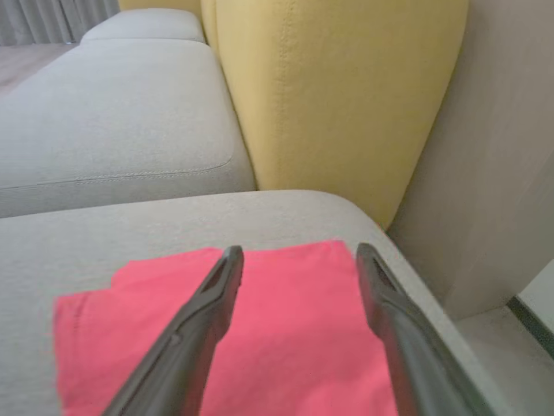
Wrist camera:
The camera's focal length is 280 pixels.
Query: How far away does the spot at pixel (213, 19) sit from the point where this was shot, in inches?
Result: 52.3 in
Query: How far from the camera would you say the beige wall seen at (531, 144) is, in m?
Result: 0.357 m
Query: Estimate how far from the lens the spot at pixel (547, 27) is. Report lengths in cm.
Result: 32.6 cm
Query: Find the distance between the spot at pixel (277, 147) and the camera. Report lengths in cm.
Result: 47.4 cm
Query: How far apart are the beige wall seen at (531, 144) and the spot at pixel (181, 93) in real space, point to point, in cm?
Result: 68.2 cm
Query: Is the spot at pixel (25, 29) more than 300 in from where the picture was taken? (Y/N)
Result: N
